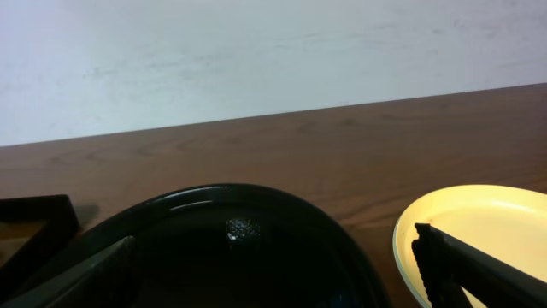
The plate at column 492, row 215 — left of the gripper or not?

Nope.

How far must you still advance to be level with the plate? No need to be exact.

17 cm forward.

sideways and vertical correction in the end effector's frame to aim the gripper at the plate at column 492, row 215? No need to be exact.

24 cm right, 11 cm down.

